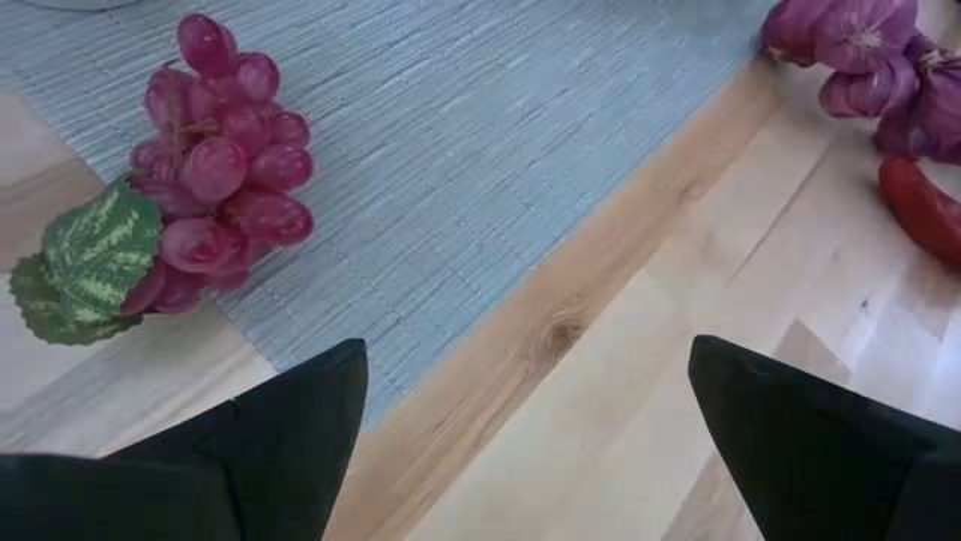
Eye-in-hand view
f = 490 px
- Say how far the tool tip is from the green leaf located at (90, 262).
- Approximately 13.3 centimeters
